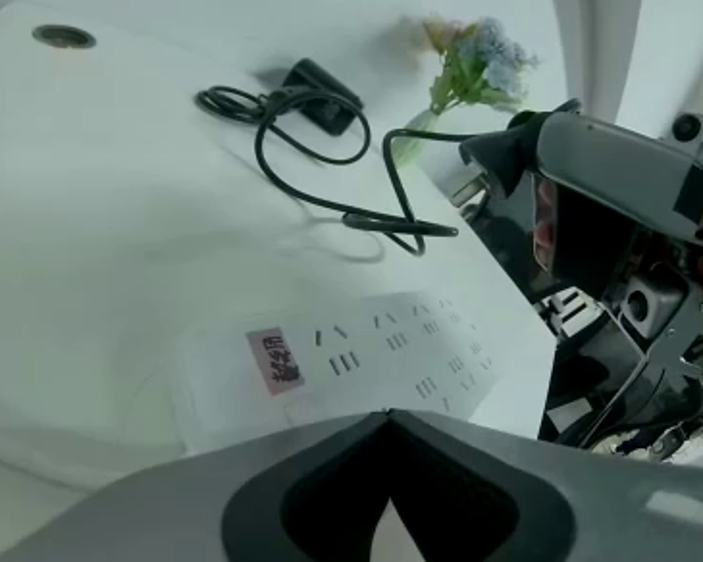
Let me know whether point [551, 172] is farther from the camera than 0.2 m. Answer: no
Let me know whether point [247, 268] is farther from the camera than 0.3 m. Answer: no
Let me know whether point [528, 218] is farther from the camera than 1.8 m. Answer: no
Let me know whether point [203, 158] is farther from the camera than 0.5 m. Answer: no
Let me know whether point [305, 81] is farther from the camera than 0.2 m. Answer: yes
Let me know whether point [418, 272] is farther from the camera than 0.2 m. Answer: yes
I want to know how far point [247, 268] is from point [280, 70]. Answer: I'd say 0.416 m.
